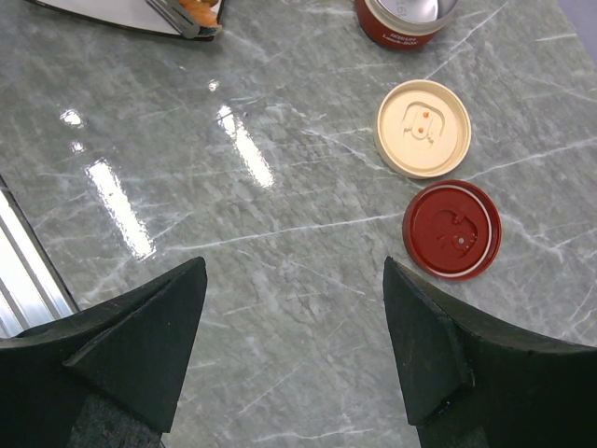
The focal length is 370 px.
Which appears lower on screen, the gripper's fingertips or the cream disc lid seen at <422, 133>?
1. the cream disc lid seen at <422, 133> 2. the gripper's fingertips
2. the gripper's fingertips
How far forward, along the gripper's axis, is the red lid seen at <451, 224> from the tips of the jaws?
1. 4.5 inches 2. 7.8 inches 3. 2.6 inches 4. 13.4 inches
2. 7.8 inches
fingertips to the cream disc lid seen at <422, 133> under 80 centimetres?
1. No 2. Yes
2. Yes
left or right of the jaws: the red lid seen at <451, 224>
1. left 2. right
2. right
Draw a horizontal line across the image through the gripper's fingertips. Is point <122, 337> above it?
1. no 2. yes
1. no
